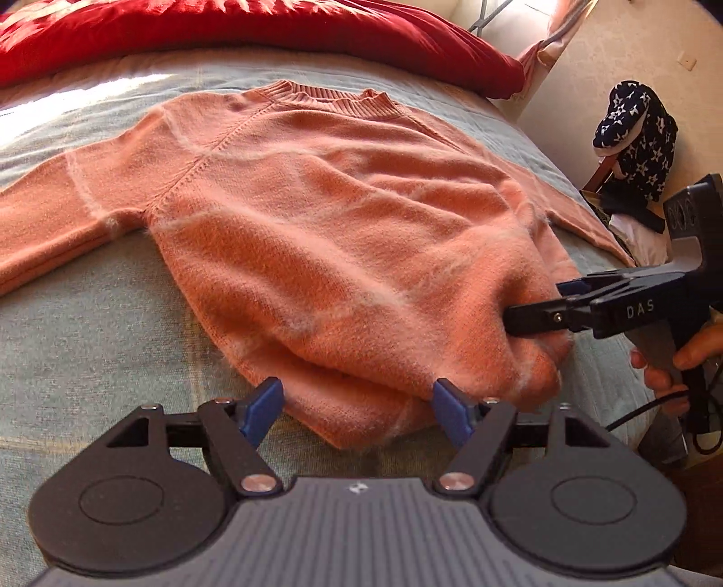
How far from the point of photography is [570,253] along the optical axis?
389 mm

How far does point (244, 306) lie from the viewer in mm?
169

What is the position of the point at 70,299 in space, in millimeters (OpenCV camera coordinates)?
(-175, -4, 149)

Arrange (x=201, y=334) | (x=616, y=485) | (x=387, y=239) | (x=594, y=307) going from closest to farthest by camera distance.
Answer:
1. (x=616, y=485)
2. (x=594, y=307)
3. (x=201, y=334)
4. (x=387, y=239)

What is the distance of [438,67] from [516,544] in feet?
2.81

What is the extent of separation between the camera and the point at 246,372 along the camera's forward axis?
0.16 m

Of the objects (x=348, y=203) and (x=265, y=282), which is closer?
(x=265, y=282)

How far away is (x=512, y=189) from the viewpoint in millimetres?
364

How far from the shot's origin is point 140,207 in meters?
0.19

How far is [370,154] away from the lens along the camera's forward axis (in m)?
0.30

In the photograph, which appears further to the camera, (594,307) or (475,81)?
(475,81)

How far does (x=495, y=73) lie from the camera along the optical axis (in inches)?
27.36

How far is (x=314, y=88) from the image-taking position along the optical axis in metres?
0.38

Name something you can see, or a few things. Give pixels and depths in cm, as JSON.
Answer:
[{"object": "bed", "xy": [91, 342], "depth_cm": 14.4}]

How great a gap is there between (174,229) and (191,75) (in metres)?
0.34

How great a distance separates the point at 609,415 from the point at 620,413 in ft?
0.09

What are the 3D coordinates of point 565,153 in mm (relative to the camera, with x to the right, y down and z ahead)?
(1074, -792, 1376)

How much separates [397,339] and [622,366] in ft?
1.09
